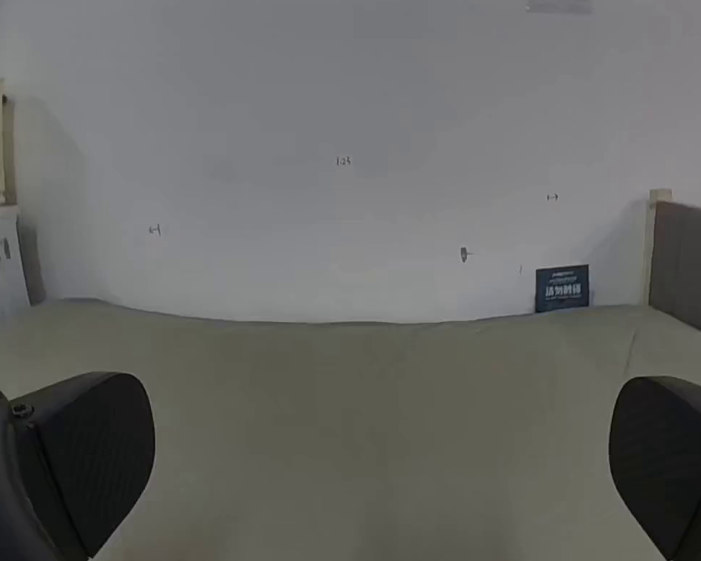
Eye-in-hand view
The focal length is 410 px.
Point (61, 175) — depth? Answer in m. About 1.252 m.
How much more distant from the viewpoint is point (624, 115) than point (215, 406)? Answer in m. Point (624, 115) is 0.196 m farther back.
Is the separation between point (411, 284) and the camera under 2.1 m? (Y/N) Y.
Which sits further from the lens, point (40, 269) or point (157, 499)? I think point (40, 269).
